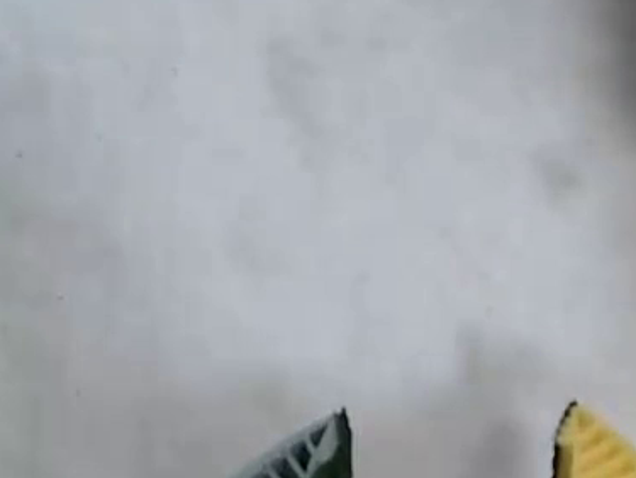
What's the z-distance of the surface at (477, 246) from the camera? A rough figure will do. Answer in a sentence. The surface at (477, 246) appears at a camera distance of 15 cm.
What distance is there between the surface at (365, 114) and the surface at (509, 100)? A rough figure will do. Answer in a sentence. The 3D distance between the surface at (365, 114) and the surface at (509, 100) comes to 3 cm.
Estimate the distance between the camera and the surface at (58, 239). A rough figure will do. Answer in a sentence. From where the picture was taken, the surface at (58, 239) is about 17 cm away.
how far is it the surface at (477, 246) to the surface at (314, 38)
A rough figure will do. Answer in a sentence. The direct distance between the surface at (477, 246) and the surface at (314, 38) works out to 6 cm.
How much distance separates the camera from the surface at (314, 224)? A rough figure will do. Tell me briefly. The surface at (314, 224) sits 15 cm from the camera.
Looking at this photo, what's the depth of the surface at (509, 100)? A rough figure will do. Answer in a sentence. From the viewpoint of this photo, the surface at (509, 100) is 15 cm away.
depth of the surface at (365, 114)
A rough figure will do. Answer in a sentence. From the lens, the surface at (365, 114) is about 16 cm away.
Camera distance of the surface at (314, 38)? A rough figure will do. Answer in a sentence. In camera coordinates, the surface at (314, 38) has a depth of 16 cm.
